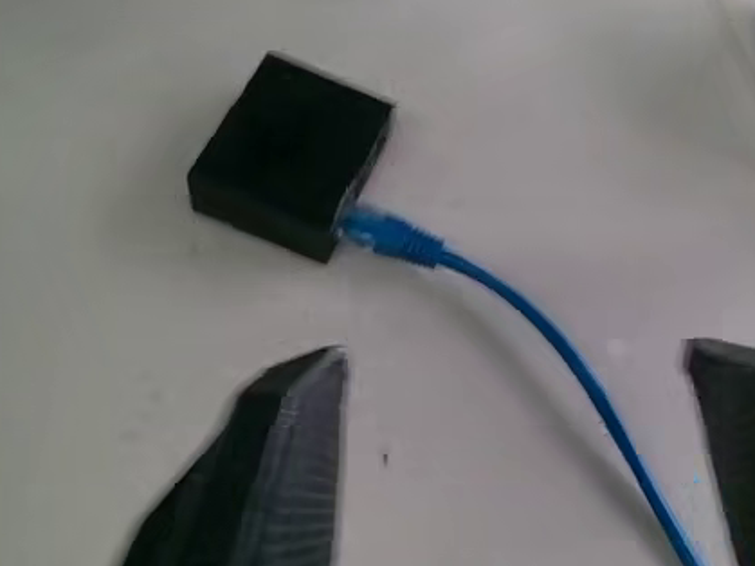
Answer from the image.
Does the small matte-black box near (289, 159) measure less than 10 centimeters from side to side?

yep

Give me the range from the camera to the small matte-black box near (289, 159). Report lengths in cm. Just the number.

21.4

